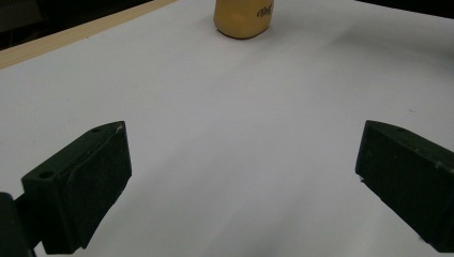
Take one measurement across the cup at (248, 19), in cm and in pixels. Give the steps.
Physical size ≈ 7.7 cm
Opposite edges: (213, 19), (270, 19)
Size in pixels = 270 − 213 = 57 px
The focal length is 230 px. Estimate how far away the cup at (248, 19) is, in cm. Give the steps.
Distance from the camera = focal length × physical size ÷ size in pixels = 230 × 7.7 ÷ 57 = 31.1 cm
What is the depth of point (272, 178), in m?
0.170
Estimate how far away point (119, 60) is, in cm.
27.7
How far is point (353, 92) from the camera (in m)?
0.242
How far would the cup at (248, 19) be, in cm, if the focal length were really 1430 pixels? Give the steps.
Distance from the camera = focal length × physical size ÷ size in pixels = 1430 × 7.7 ÷ 57 = 193.2 cm
